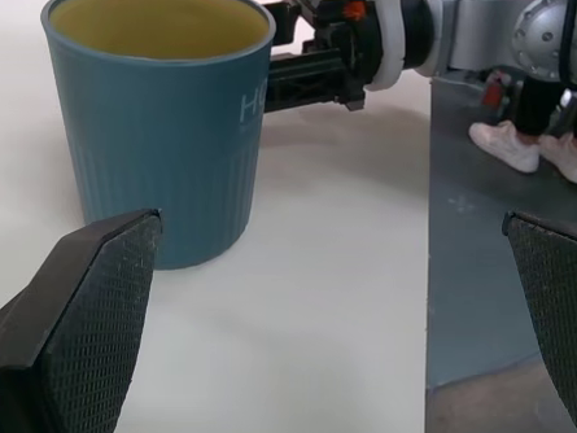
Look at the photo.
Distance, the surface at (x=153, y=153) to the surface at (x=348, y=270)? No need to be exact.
10 cm
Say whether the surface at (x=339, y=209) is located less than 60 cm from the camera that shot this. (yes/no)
yes
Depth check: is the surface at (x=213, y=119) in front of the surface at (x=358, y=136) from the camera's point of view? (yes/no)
yes
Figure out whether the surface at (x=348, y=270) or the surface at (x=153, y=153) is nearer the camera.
the surface at (x=153, y=153)
